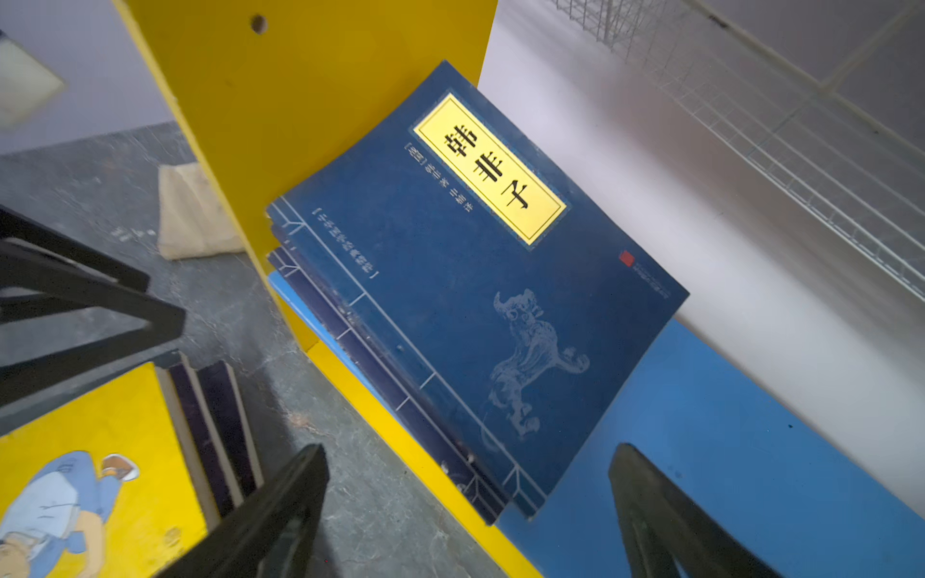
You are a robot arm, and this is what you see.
If you pan a magnifier upward starting at the photo's bottom edge, which of the yellow book @ (104, 504) or the navy book @ (502, 299) does it pass over first?
A: the yellow book
B: the navy book
A
Sorting detections by x descending, would the yellow book @ (104, 504) come after or before an object sitting exactly at the image centre?
A: before
B: after
B
Which side of the navy book @ (502, 299) is the inner side, facing the yellow book @ (104, 504), in the image, right or left?
A: left
B: right
A
